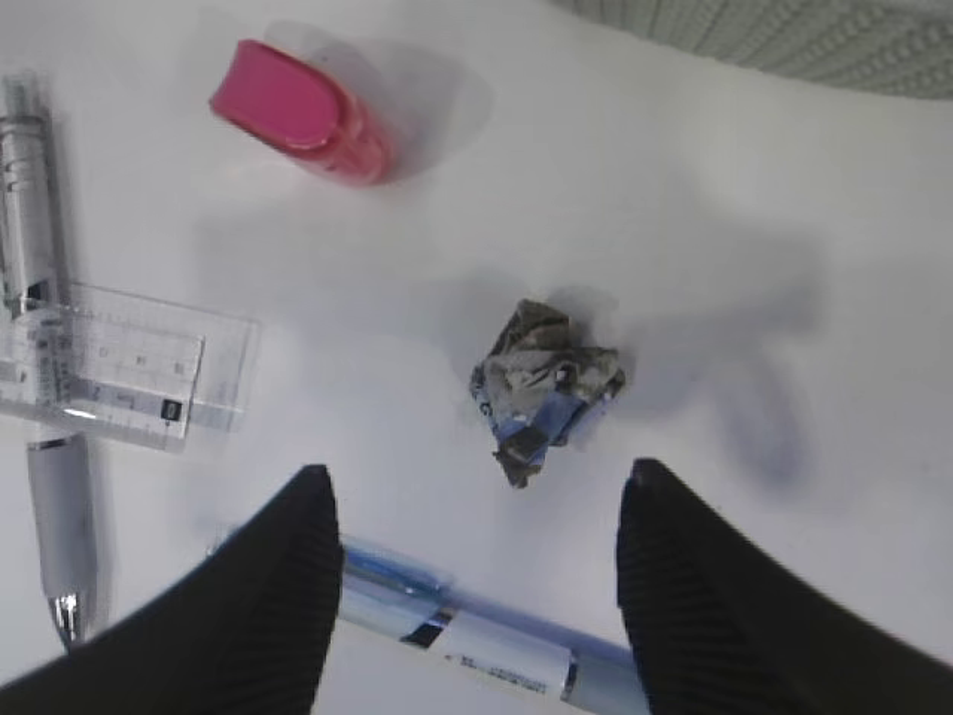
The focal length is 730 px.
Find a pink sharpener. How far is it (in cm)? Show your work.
Position in the image: (273, 96)
Endpoints: (286, 154), (330, 77)
Span in pixels = √((330 − 286)² + (154 − 77)²) = 89 px
Physical span ≈ 1.8 cm
Distance from the camera = focal length × physical span ÷ span in pixels = 730 × 1.8 ÷ 89 = 14.8 cm
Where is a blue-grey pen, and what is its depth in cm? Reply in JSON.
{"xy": [57, 465], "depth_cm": 18.9}
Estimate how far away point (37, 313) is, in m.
0.19
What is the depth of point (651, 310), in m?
0.18
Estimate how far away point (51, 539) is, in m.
0.19
